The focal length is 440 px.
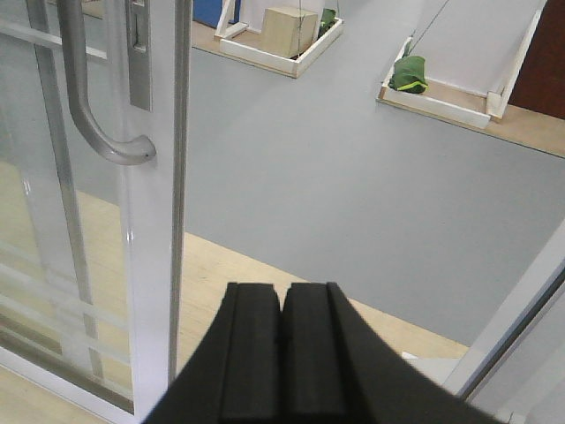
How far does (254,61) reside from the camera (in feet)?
9.262

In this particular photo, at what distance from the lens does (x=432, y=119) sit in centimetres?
258.9

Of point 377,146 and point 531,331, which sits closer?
point 531,331

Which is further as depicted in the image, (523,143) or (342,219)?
(523,143)

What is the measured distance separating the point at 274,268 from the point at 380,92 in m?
1.649

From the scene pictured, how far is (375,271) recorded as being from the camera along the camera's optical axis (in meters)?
1.513

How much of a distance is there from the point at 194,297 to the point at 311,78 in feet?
6.221

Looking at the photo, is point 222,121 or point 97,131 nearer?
point 97,131

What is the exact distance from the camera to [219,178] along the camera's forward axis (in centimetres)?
178.4

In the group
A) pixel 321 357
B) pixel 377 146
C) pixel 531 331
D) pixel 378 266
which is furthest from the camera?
pixel 377 146

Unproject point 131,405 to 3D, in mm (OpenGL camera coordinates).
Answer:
(-323, -439, -942)

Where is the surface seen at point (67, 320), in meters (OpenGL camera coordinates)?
(-0.396, -0.223, -0.812)

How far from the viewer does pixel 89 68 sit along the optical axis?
1.543 ft

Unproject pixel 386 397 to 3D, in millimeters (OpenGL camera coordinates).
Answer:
(16, -31, -70)

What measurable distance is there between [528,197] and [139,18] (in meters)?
2.100

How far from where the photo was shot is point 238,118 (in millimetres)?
2218

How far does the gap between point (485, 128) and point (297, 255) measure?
1.692 m

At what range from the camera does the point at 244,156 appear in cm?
194.5

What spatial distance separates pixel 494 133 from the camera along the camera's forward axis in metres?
2.556

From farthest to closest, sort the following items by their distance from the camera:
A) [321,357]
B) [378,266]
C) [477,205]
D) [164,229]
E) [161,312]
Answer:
[477,205]
[378,266]
[161,312]
[164,229]
[321,357]

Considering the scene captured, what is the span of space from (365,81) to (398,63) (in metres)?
0.233

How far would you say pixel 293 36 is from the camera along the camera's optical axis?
2.728 metres

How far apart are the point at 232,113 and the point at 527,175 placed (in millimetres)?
1521
